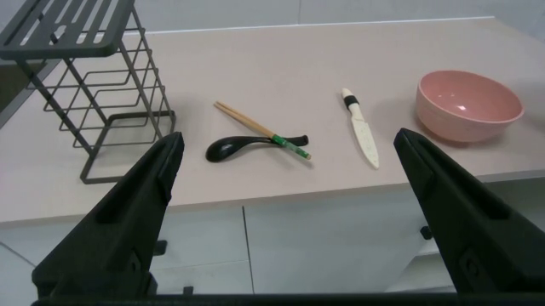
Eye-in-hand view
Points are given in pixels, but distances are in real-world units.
What's the length of the vector from pixel (52, 172) to pixel (92, 196)?
About 9.3 cm.

Work out whether pixel (297, 26) or pixel (26, 159) is the more distant one.
Pixel (297, 26).

Of pixel (52, 172) and pixel (521, 127), which one is farther from the camera?
Pixel (521, 127).

